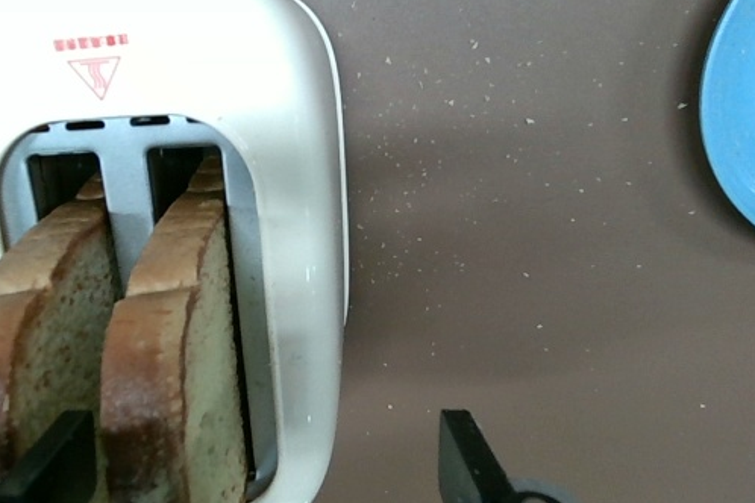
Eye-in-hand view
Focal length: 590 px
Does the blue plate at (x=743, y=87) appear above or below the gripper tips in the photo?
Above
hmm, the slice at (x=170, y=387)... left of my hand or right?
Left
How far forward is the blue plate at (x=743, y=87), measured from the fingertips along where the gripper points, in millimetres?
About 159mm
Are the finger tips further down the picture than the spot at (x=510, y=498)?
No
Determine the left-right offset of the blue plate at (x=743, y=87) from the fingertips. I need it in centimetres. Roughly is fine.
Right by 25cm
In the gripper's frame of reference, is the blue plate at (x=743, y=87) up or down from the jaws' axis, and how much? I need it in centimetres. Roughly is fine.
Up by 11cm
